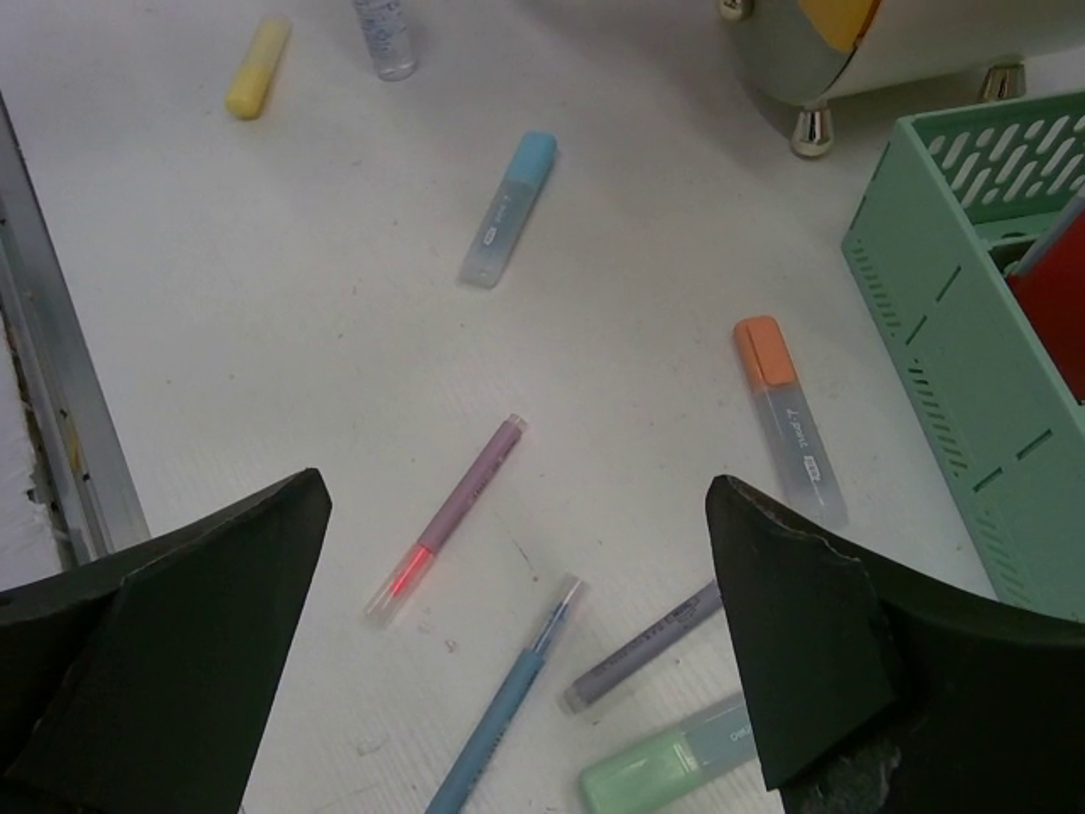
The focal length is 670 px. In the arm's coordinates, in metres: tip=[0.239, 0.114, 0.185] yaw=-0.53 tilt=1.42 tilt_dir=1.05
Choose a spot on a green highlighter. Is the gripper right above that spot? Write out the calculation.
Green highlighter: at (670, 763)
Spot straight below the gripper: (551, 643)
Error right in the picture ≈ 0.047 m
Error up in the picture ≈ -0.049 m
Picture right, in the arm's axes = (cos(yaw), sin(yaw)) = (cos(-0.53), sin(-0.53)) = (0.863, -0.506)
Picture up, in the arm's axes = (-sin(yaw), cos(yaw)) = (0.506, 0.863)
Move = error right · picture right + error up · picture up = 0.047 · (0.863, -0.506) + (-0.049) · (0.506, 0.863) = (0.016, -0.066) m
Goal = tip + move = (0.239, 0.114) + (0.016, -0.066) = (0.255, 0.048) m
Length of the move = √(0.016² + (-0.066)²) = 0.068 m
Lined up (within 0.02 m)? 0.068 ≥ 0.02, so no
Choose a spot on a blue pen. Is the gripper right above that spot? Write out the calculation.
Blue pen: at (509, 696)
Spot straight below the gripper: (551, 643)
Error right in the picture ≈ -0.017 m
Error up in the picture ≈ -0.022 m
Picture right, in the arm's axes = (cos(yaw), sin(yaw)) = (cos(-0.53), sin(-0.53)) = (0.863, -0.506)
Picture up, in the arm's axes = (-sin(yaw), cos(yaw)) = (0.506, 0.863)
Move = error right · picture right + error up · picture up = -0.017 · (0.863, -0.506) + (-0.022) · (0.506, 0.863) = (-0.026, -0.010) m
Goal = tip + move = (0.239, 0.114) + (-0.026, -0.010) = (0.213, 0.104) m
Length of the move = √((-0.026)² + (-0.010)²) = 0.028 m
Lined up (within 0.02 m)? 0.028 ≥ 0.02, so no
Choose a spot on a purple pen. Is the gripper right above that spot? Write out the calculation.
Purple pen: at (645, 645)
Spot straight below the gripper: (551, 643)
Error right in the picture ≈ 0.040 m
Error up in the picture ≈ -0.002 m
Picture right, in the arm's axes = (cos(yaw), sin(yaw)) = (cos(-0.53), sin(-0.53)) = (0.863, -0.506)
Picture up, in the arm's axes = (-sin(yaw), cos(yaw)) = (0.506, 0.863)
Move = error right · picture right + error up · picture up = 0.040 · (0.863, -0.506) + (-0.002) · (0.506, 0.863) = (0.034, -0.022) m
Goal = tip + move = (0.239, 0.114) + (0.034, -0.022) = (0.273, 0.092) m
Length of the move = √(0.034² + (-0.022)²) = 0.040 m
Lined up (within 0.02 m)? 0.040 ≥ 0.02, so no
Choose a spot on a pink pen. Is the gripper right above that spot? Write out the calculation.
Pink pen: at (450, 514)
Spot straight below the gripper: (551, 643)
Error right in the picture ≈ -0.049 m
Error up in the picture ≈ 0.060 m
Picture right, in the arm's axes = (cos(yaw), sin(yaw)) = (cos(-0.53), sin(-0.53)) = (0.863, -0.506)
Picture up, in the arm's axes = (-sin(yaw), cos(yaw)) = (0.506, 0.863)
Move = error right · picture right + error up · picture up = -0.049 · (0.863, -0.506) + 0.060 · (0.506, 0.863) = (-0.012, 0.077) m
Goal = tip + move = (0.239, 0.114) + (-0.012, 0.077) = (0.227, 0.191) m
Length of the move = √((-0.012)² + 0.077²) = 0.078 m
Lined up (within 0.02 m)? 0.078 ≥ 0.02, so no
